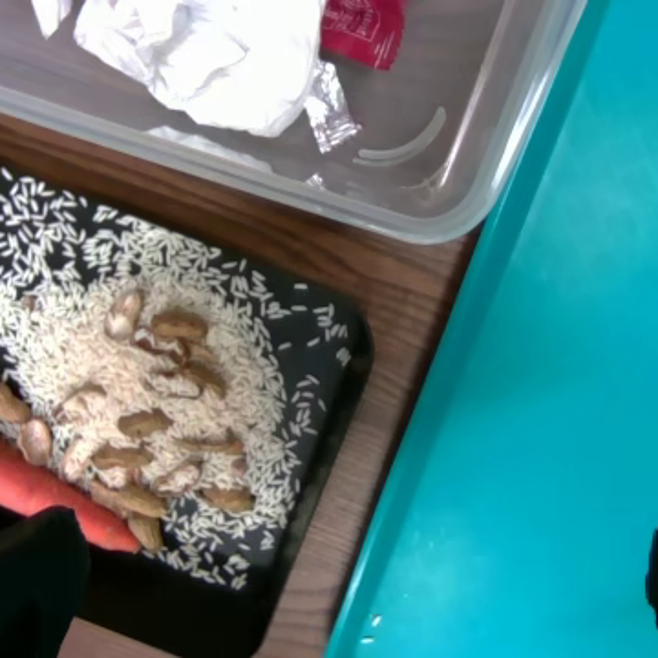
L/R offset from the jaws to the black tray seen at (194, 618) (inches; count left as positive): 3.4
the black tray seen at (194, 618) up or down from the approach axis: down
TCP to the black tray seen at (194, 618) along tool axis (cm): 13.0
